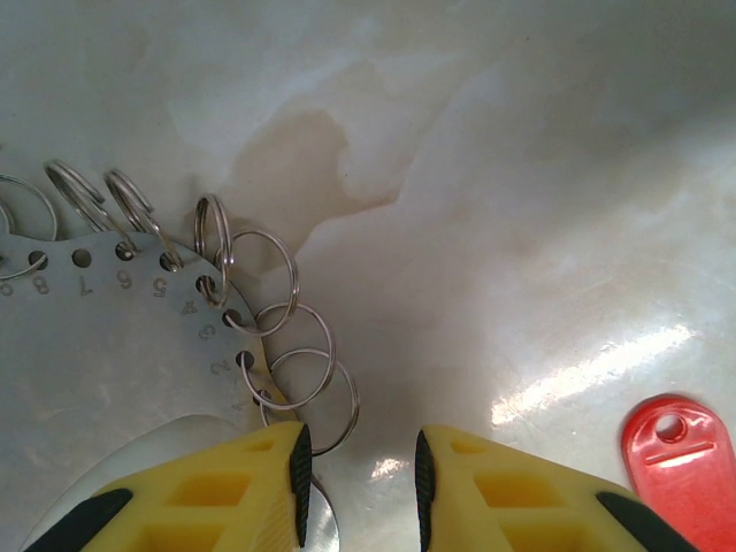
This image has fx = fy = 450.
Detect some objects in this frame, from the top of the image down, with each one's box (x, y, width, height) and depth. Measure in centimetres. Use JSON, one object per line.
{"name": "metal key ring", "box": [44, 160, 95, 95], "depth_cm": 9.9}
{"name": "metal key ring", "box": [103, 169, 81, 100], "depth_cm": 9.9}
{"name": "metal key ring", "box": [194, 193, 41, 115], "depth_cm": 10.0}
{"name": "metal key ring", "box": [225, 229, 75, 109], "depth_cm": 10.1}
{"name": "metal numbered disc", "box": [0, 232, 281, 319], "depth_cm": 10.4}
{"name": "metal key ring", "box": [237, 302, 100, 110], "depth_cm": 10.3}
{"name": "metal key ring", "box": [260, 347, 100, 110], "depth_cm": 10.3}
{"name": "red plastic key tag", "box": [621, 396, 115, 156], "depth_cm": 10.1}

